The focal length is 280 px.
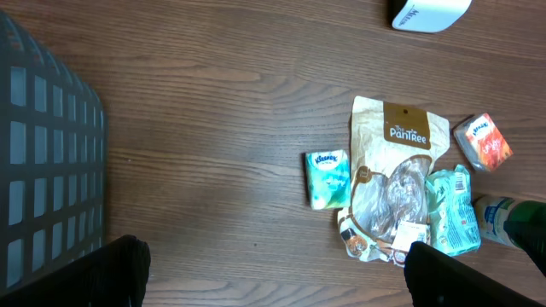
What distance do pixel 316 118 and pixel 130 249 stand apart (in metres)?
0.332

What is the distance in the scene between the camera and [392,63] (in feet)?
1.350

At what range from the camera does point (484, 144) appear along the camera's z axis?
0.401 metres

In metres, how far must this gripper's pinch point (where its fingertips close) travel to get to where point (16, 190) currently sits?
0.164

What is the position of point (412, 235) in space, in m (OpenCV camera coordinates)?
(0.185, 0.110, 0.370)

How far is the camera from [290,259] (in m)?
0.382

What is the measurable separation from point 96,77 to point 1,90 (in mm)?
228

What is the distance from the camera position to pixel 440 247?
383mm

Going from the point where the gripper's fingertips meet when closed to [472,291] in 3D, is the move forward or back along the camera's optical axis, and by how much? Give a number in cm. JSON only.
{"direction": "back", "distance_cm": 3.0}

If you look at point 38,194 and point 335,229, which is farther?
point 335,229

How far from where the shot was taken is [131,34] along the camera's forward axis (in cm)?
35.9

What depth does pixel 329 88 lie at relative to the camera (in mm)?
396

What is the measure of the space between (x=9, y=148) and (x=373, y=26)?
0.432m

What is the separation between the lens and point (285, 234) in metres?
0.382

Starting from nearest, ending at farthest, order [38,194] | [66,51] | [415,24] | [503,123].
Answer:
1. [38,194]
2. [66,51]
3. [415,24]
4. [503,123]

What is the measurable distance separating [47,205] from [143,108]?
0.630ft

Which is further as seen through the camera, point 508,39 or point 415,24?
point 508,39

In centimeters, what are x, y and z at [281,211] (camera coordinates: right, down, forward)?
(0.9, 7.9, 38.1)

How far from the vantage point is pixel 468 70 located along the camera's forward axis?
0.430 metres

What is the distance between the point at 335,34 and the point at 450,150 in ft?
0.813

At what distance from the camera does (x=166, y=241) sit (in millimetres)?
359

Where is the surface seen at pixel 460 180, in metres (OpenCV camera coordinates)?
(0.271, 0.038, 0.402)

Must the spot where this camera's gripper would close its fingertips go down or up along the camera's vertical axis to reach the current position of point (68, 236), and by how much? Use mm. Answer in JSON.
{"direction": "down", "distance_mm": 34}

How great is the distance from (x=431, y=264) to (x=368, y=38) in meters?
0.395

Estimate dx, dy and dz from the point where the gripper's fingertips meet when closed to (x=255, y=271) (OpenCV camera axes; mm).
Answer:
(-25, 125, 279)

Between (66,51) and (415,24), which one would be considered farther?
(415,24)

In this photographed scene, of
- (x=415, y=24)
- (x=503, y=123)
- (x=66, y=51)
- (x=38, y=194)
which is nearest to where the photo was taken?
(x=38, y=194)
